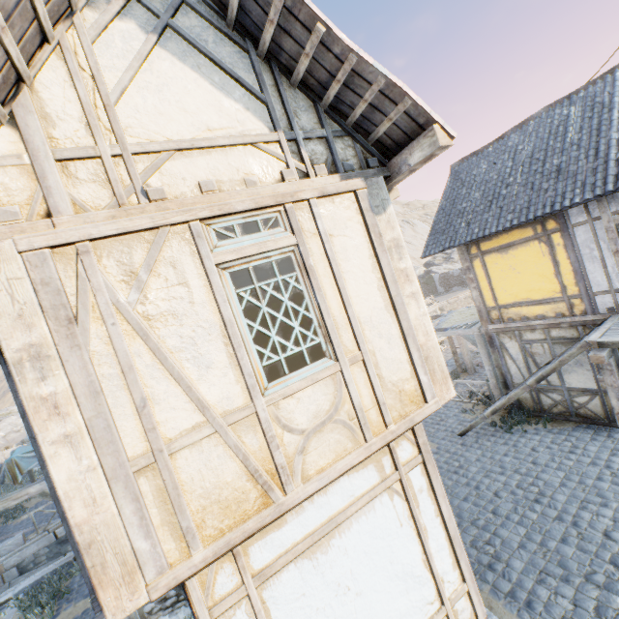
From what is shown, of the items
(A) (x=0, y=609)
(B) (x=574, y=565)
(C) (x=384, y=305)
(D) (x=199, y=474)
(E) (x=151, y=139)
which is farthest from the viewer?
(A) (x=0, y=609)

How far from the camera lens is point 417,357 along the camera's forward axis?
3818 millimetres

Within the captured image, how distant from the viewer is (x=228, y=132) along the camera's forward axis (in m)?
3.27

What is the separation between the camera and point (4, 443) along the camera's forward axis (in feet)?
86.6

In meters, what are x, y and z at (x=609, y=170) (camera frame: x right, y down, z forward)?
(6.47, -2.99, 6.66)

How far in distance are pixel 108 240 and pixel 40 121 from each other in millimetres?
1120

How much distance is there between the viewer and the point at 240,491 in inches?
111

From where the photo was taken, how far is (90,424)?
7.82ft

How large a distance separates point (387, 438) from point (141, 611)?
8.68 metres

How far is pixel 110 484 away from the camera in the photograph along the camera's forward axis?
239 centimetres

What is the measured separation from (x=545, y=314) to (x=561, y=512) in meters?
4.86

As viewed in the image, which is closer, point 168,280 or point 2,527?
point 168,280

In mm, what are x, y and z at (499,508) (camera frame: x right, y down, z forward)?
(4258, 4453, 6934)

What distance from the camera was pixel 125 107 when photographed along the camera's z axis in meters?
2.88

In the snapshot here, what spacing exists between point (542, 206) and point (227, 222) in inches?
323

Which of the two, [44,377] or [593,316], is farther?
[593,316]

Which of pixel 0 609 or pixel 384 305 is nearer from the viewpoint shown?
pixel 384 305

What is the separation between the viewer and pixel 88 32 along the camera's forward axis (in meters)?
2.78

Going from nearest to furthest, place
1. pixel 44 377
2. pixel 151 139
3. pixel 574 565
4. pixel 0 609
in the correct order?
pixel 44 377 → pixel 151 139 → pixel 574 565 → pixel 0 609

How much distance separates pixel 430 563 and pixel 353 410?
2271 mm

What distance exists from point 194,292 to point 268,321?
0.75m

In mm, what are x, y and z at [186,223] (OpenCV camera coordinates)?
(-1150, -798, 2887)

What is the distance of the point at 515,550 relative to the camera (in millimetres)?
5902
